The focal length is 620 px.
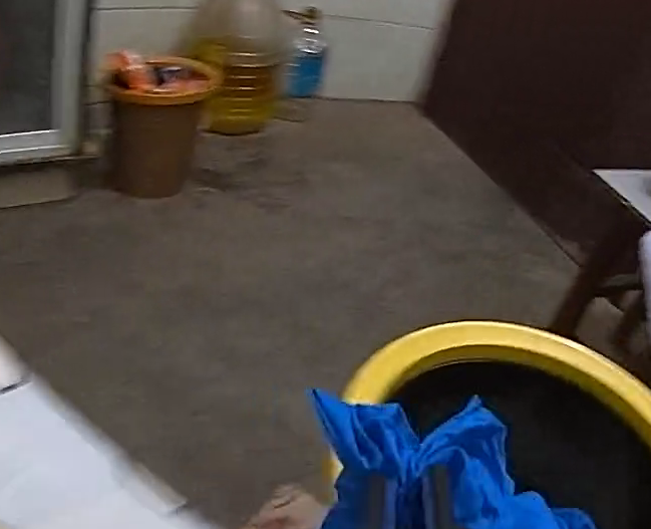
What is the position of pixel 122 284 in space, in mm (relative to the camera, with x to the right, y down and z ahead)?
(-387, 31, 1133)

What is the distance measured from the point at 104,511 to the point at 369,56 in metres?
1.96

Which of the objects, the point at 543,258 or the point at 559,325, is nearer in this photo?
the point at 559,325

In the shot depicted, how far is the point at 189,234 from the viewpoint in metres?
1.30

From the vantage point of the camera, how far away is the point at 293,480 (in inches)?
34.25

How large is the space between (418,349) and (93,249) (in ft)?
3.14

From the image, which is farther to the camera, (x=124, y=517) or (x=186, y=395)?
(x=186, y=395)

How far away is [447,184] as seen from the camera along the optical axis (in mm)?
1734

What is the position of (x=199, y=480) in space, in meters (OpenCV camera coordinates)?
(-0.187, 0.304, 0.837)

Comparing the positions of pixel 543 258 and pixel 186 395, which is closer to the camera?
pixel 186 395

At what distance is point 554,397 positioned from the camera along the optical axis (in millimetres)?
452

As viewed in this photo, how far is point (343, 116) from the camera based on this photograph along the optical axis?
1.96 m

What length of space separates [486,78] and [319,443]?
52.48 inches

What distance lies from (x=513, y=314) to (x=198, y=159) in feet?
2.84

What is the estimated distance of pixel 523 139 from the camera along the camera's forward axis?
1.70m

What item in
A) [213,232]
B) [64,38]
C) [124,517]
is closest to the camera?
[124,517]

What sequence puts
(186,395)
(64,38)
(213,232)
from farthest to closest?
1. (213,232)
2. (64,38)
3. (186,395)

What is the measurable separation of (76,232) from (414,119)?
124.9 cm

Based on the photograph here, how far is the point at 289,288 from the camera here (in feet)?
4.00

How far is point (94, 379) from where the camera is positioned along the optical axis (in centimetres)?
94.2

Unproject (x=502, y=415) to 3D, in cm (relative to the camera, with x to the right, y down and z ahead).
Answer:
(14.0, 11.9, 46.9)

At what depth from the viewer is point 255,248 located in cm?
130.3

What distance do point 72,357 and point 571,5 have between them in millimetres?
1453
